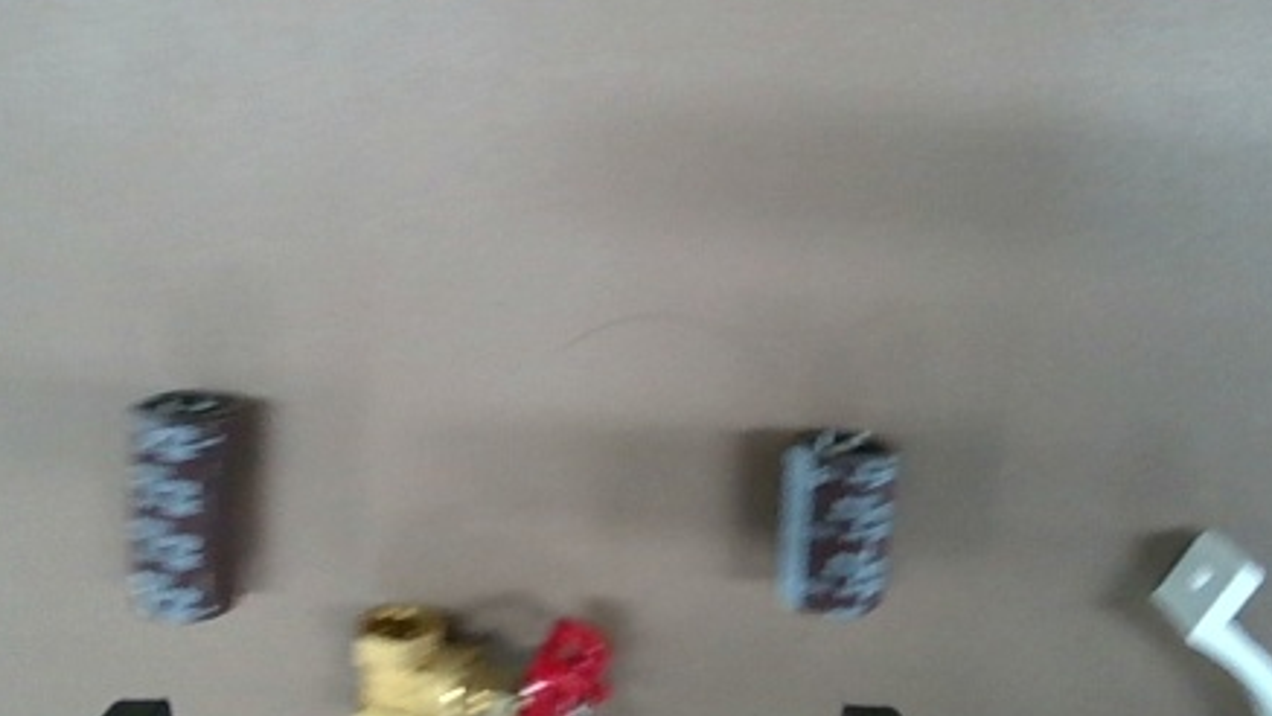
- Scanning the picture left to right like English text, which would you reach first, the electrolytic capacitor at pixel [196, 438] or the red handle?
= the electrolytic capacitor
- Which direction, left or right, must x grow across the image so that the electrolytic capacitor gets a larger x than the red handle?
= left
